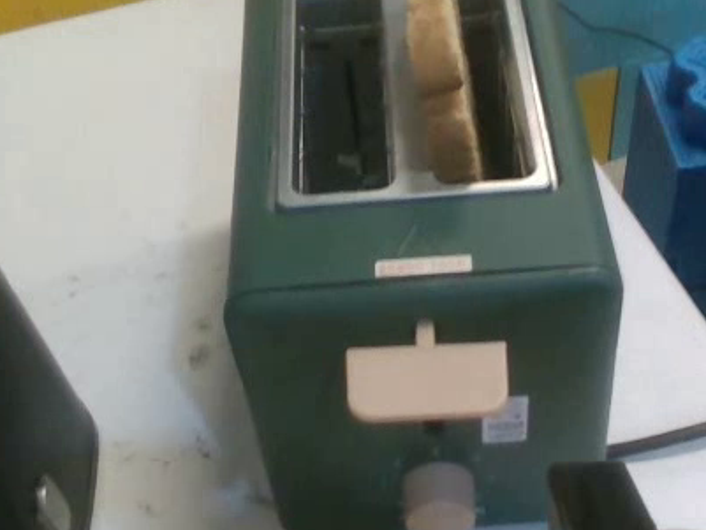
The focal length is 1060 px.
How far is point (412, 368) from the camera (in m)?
0.32
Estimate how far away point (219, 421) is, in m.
0.49
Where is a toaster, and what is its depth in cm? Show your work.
Pixel: (426, 245)
Endpoints: (232, 236), (608, 224)
Span in pixels = sqrt((608 - 232)^2 + (236 - 224)^2) = 376 px
Actual span ≈ 12.1 cm
Depth = focal length * actual span / span in pixels = 1060 * 12.1 / 376 = 34.1 cm
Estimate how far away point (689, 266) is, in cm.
103.6
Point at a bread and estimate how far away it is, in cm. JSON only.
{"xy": [441, 50], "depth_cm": 33.3}
